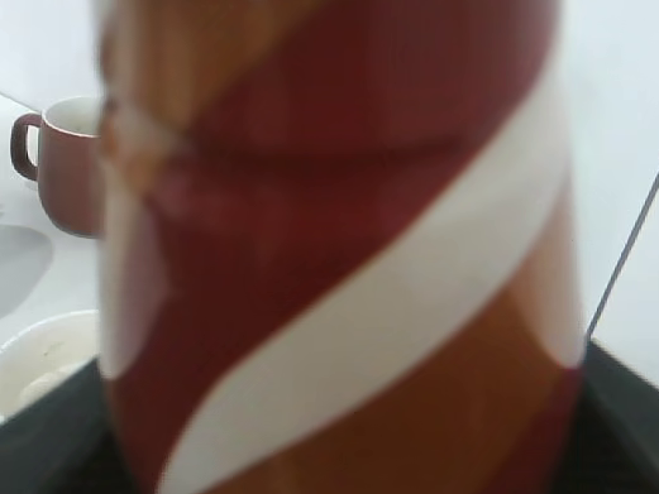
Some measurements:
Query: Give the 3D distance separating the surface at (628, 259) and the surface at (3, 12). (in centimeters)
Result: They're about 60 centimetres apart.
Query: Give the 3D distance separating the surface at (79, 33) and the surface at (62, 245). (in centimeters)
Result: They're about 22 centimetres apart.
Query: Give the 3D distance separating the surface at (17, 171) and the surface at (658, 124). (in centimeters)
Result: They're about 47 centimetres apart.
